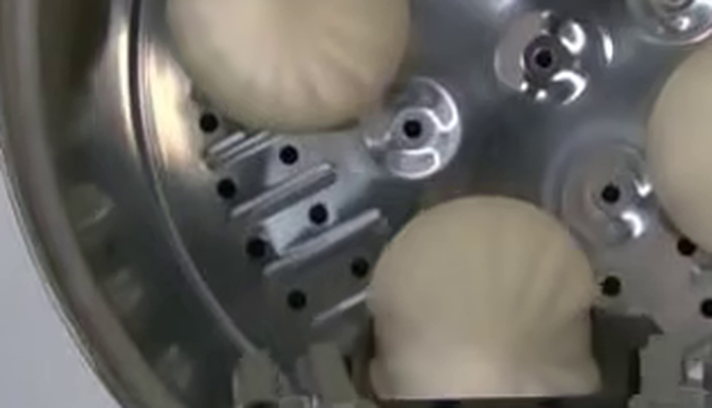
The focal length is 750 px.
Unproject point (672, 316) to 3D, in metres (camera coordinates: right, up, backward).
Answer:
(0.109, -0.039, -0.246)

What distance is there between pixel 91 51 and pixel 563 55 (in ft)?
0.491

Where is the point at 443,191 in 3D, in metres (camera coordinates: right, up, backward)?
(0.030, 0.004, -0.254)

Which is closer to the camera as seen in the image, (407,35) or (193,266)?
(407,35)

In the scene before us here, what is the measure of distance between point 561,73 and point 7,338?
13.85 inches

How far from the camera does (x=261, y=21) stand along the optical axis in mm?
217

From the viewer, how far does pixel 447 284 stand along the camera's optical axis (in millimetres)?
221

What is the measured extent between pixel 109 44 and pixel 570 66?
0.150m

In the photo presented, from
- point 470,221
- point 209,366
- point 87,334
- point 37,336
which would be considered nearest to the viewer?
point 87,334

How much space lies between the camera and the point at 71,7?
0.226 meters

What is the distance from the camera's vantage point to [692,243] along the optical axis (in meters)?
0.242

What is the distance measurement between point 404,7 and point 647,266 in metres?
0.117

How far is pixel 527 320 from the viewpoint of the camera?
216mm

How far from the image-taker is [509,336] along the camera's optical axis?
8.49 inches

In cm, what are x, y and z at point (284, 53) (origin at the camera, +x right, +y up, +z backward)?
(-2.0, 4.4, -22.0)

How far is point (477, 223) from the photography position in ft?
0.745

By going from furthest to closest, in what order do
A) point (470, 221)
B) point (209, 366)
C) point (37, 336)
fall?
point (37, 336), point (209, 366), point (470, 221)

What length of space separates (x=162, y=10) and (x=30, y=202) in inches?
3.57

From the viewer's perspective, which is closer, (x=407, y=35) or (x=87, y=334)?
(x=87, y=334)

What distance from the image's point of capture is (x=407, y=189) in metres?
0.257

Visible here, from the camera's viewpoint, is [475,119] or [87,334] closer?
[87,334]

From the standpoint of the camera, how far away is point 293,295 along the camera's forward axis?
0.268m

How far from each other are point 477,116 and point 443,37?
3.0 centimetres
